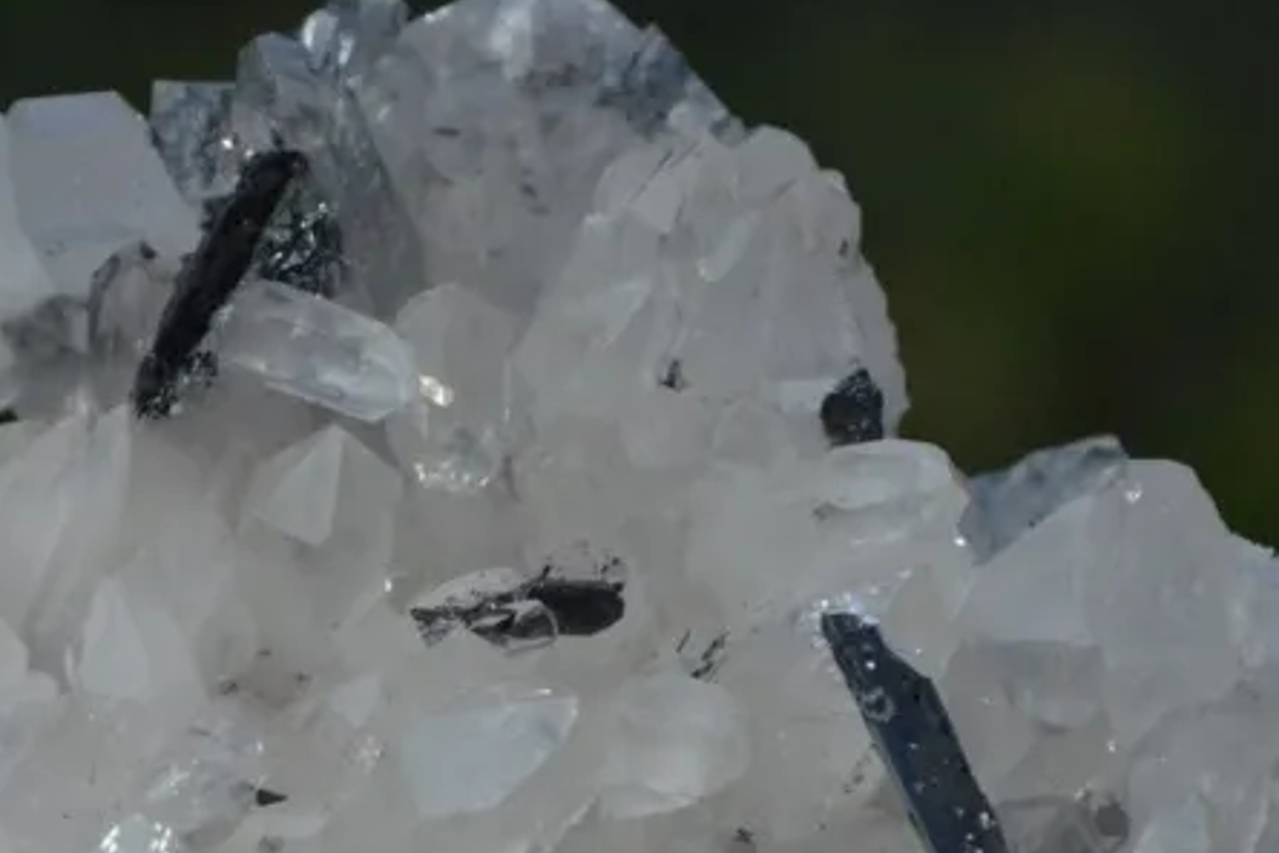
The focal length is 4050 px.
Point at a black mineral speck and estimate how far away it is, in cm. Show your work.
Position in the image: (527, 610)
Endpoints: (415, 621), (622, 601)
Size in the image = √((622 - 415)² + (621 - 601)²) = 208 px
Physical size ≈ 1.2 cm
Depth = focal length × physical size / size in the image = 4050 × 1.2 / 208 = 23.4 cm
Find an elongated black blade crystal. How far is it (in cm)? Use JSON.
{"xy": [929, 771], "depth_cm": 22.5}
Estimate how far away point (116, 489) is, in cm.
24.3
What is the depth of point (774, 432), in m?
0.242
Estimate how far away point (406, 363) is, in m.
0.244
